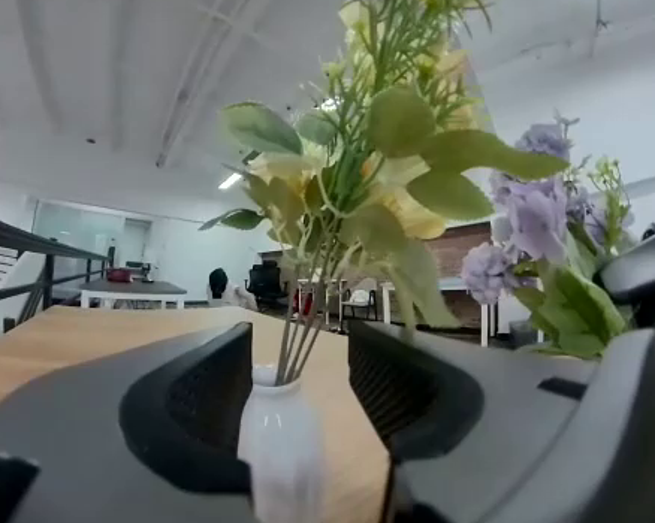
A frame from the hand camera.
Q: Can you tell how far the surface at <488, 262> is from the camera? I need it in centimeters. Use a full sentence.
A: The distance between the lens and the surface at <488, 262> is 14.1 cm.
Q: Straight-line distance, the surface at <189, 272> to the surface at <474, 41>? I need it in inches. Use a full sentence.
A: The 3D distance between the surface at <189, 272> and the surface at <474, 41> comes to 271.5 in.
